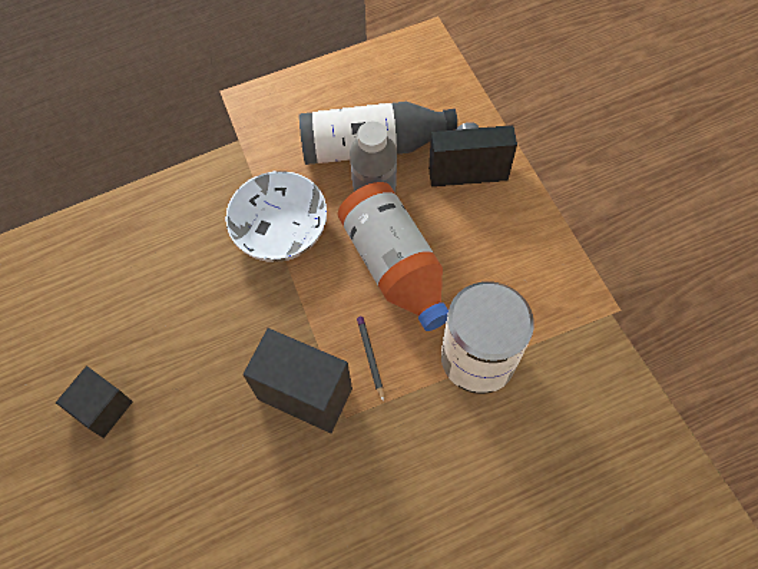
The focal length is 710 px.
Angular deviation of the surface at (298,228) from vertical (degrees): 90 degrees
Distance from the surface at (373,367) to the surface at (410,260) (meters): 0.11m
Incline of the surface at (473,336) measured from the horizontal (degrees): 0 degrees
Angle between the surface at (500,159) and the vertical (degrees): 0 degrees
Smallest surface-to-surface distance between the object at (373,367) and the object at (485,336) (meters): 0.06m
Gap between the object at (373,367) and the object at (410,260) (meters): 0.03m
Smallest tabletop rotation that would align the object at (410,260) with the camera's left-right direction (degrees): 62 degrees
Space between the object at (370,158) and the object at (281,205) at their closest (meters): 0.04m
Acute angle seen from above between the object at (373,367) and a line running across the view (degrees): 75 degrees
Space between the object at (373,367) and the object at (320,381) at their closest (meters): 0.02m
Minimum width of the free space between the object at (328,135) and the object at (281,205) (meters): 0.02m
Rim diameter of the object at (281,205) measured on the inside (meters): 0.11m
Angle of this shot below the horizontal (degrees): 65 degrees
